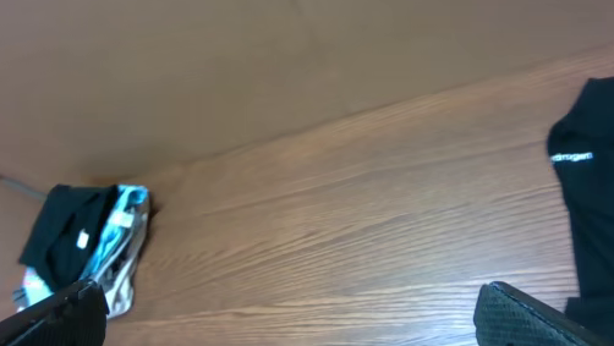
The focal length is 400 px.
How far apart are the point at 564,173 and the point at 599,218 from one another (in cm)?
7.9

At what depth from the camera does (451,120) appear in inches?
29.20

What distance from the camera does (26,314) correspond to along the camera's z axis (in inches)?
2.79

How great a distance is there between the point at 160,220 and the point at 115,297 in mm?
187

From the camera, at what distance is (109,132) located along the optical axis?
85.3 cm

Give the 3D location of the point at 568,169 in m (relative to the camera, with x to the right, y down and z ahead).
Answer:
(0.384, -0.006, 0.598)

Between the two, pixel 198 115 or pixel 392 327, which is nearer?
pixel 392 327

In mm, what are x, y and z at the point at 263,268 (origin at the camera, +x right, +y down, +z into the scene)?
(-79, 171, 720)

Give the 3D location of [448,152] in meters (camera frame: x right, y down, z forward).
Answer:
(0.248, -0.037, 0.708)

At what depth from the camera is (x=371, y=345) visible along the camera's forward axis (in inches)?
22.97

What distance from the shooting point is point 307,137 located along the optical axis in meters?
0.856

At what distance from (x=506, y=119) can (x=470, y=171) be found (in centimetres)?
12.3

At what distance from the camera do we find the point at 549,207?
594 millimetres

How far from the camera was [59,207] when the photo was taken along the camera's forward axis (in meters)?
0.828

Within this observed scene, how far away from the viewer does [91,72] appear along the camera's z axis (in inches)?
27.73

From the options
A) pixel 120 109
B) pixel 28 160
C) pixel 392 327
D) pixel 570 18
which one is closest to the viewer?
pixel 392 327

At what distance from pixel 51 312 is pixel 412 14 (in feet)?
2.191

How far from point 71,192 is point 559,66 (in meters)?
0.992

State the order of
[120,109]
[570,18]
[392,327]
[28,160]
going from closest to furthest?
[392,327]
[570,18]
[120,109]
[28,160]

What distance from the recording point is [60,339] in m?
0.076

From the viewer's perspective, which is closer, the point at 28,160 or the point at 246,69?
the point at 246,69

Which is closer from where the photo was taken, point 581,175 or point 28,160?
point 581,175

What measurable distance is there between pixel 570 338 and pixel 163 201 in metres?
0.938
